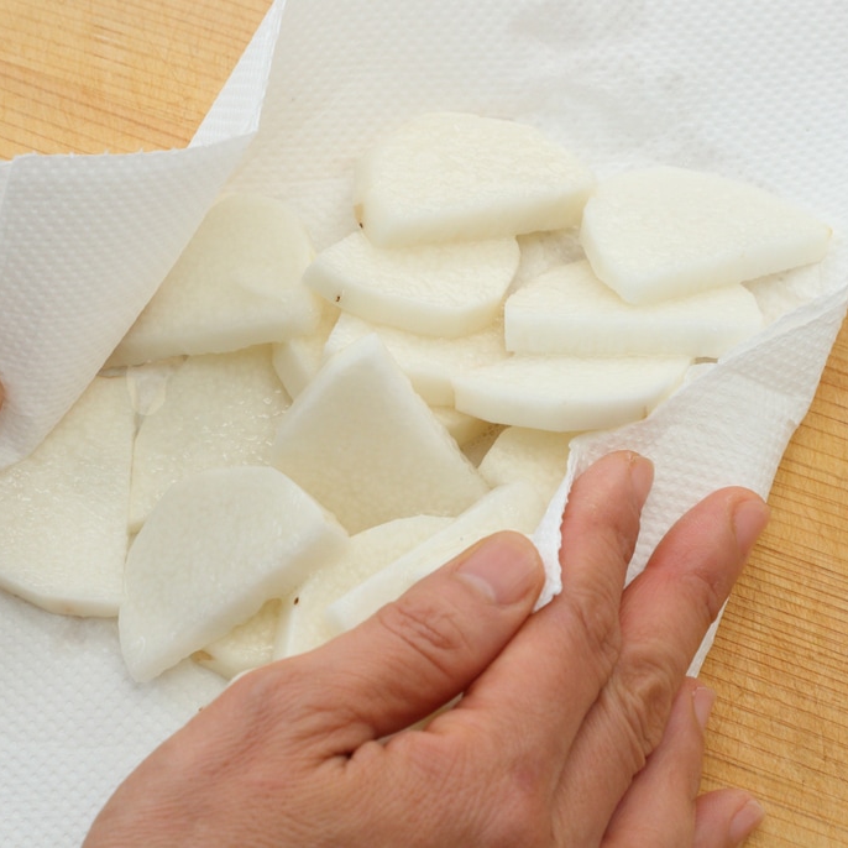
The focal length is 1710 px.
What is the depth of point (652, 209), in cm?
42.5
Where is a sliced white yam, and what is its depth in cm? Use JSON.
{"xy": [623, 324], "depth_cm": 40.5}
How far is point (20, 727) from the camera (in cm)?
39.1
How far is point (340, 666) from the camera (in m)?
0.337
